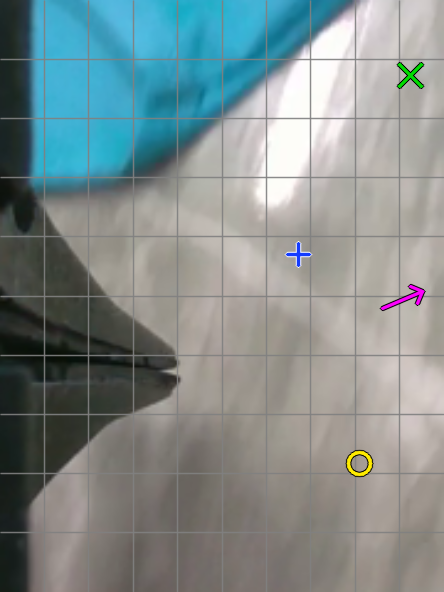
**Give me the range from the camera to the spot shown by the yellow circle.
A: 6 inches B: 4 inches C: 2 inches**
A: 6 inches

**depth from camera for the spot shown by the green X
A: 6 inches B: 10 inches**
A: 6 inches

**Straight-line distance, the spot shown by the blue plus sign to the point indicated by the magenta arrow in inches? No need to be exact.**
1 inch

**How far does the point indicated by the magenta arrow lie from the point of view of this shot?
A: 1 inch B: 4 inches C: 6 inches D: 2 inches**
C: 6 inches

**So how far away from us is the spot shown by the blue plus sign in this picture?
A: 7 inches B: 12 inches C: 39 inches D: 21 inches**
A: 7 inches

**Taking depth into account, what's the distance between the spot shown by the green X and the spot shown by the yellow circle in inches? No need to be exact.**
3 inches

